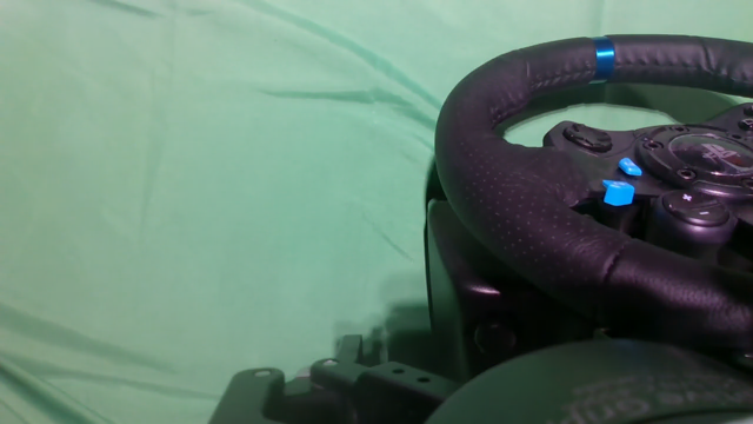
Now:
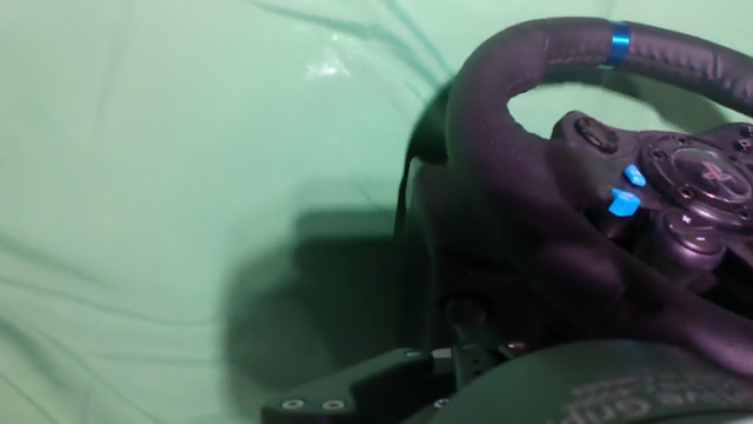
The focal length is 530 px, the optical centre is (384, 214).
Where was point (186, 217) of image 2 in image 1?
[229, 294]
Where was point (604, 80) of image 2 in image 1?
[607, 97]
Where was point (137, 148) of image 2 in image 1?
[179, 238]
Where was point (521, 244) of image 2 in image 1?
[509, 241]
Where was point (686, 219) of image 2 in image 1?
[687, 197]
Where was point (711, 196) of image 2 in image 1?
[714, 173]
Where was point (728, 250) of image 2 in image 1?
[740, 220]
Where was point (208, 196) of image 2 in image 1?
[247, 271]
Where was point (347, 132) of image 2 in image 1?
[366, 190]
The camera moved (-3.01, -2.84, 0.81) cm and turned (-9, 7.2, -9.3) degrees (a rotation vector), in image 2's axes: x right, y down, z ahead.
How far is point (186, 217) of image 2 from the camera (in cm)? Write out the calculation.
In image 1: (229, 294)
Lens distortion: small
With the camera's turn undone = (229, 294) rotated by (9, -7.2, 9.3) degrees = (151, 180)
Parallax in y = 180 - 217 = -37 px
Pixels from centre = 180 - 214 = -34 px
Depth = (focal length * move down - pixels from centre * move ahead) / parallax = (530 * (-2.84) - (-34) * 0.81) / (-37) = (-1505.2 - (-27.54)) / (-37) = -1477.66 / (-37) = 39.9 cm
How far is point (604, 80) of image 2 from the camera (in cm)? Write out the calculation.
In image 1: (607, 97)
Lens distortion: small
With the camera's turn undone = (607, 97) rotated by (9, -7.2, 9.3) degrees = (562, 47)
Parallax in x = 562 - 604 = -42 px
Pixels from centre = 562 - 384 = 178 px
Depth = (focal length * move right - pixels from centre * move ahead) / parallax = (530 * (-3.01) - 178 * 0.81) / (-42) = (-1595.3 - 144.18) / (-42) = -1739.48 / (-42) = 41.4 cm
